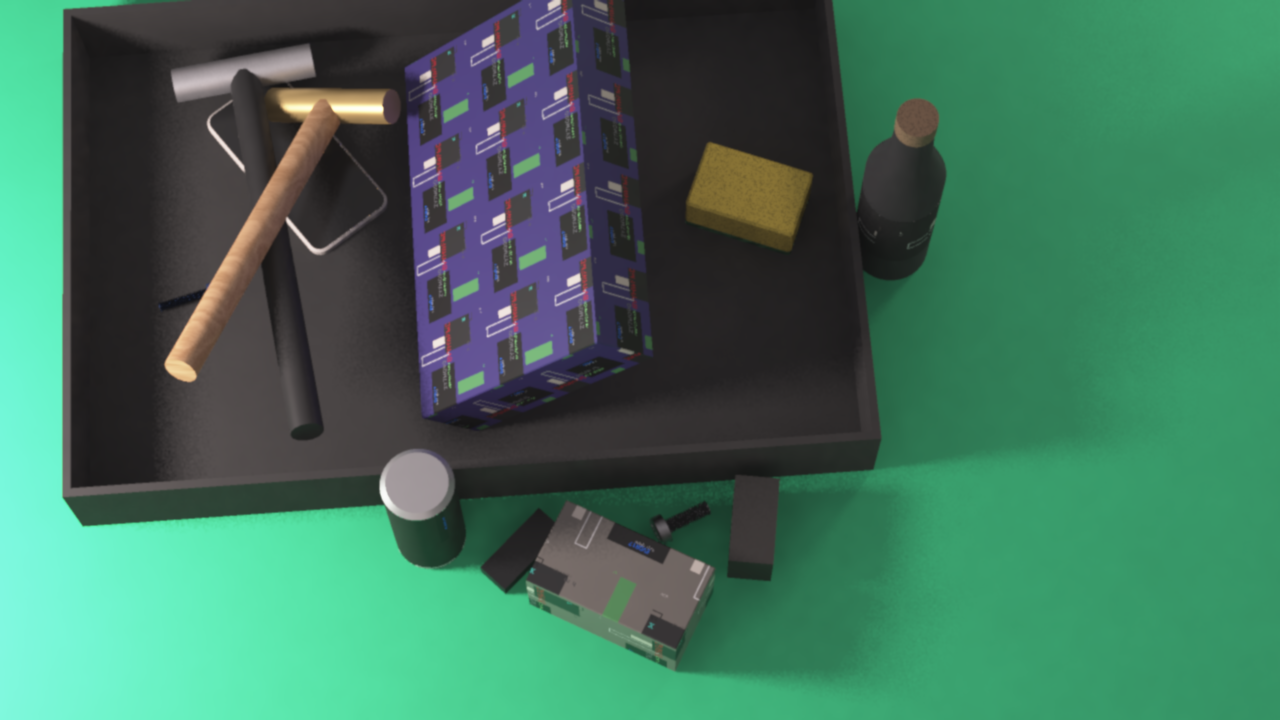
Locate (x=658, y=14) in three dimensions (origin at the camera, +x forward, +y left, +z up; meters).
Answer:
(2.121, -0.015, 0.279)

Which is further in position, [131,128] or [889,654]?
[131,128]

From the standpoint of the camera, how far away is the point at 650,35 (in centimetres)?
212.4

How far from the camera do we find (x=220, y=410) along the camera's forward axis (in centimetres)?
201.3

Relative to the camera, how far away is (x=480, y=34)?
2010mm

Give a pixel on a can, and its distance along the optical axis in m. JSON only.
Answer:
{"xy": [423, 508], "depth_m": 1.849}

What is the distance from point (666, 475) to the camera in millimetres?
1973

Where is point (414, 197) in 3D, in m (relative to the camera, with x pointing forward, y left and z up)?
(2.029, 0.174, 0.125)

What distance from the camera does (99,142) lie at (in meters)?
2.092

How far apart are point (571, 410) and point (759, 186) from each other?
0.743 ft

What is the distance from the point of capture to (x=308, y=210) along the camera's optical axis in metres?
2.062

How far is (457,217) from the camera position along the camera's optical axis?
198.6cm

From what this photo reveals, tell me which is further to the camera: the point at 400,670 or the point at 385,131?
the point at 385,131

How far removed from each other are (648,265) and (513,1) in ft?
0.779

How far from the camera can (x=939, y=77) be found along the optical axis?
2.113 m

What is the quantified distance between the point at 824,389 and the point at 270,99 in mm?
491

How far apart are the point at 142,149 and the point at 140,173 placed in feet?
0.069
